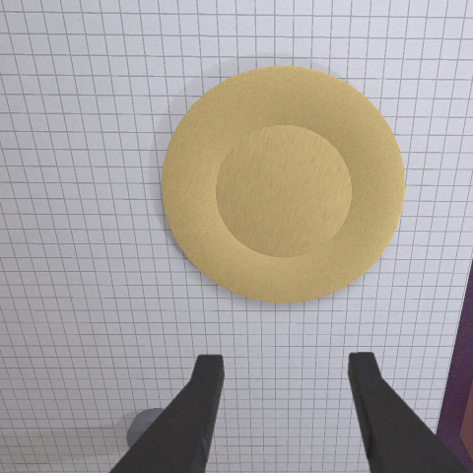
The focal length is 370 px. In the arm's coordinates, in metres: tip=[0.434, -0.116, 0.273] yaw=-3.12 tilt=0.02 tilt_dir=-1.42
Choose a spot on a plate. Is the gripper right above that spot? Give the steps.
Plate: pixel (283, 184)
Going straight down, the gripper lands at: (284, 178)
Error right in the image: about -0.001 m
Error up in the image: about -0.007 m
Image right, in the arm's axes = (cos(yaw), sin(yaw)) = (cos(-3.12), sin(-3.12)) = (-1.000, -0.022)
Image up, in the arm's axes = (-sin(yaw), cos(yaw)) = (0.022, -1.000)
Move = error right * image right + error up * image up = -0.001 * (-1.000, -0.022) + (-0.007) * (0.022, -1.000) = (0.001, 0.007) m
Goal = tip + move = (0.434, -0.116) + (0.001, 0.007) = (0.435, -0.109) m
Distance to move = sqrt(0.001^2 + 0.007^2) = 0.007 m
Lined up (within 0.02 m)? 0.007 < 0.02, so yes
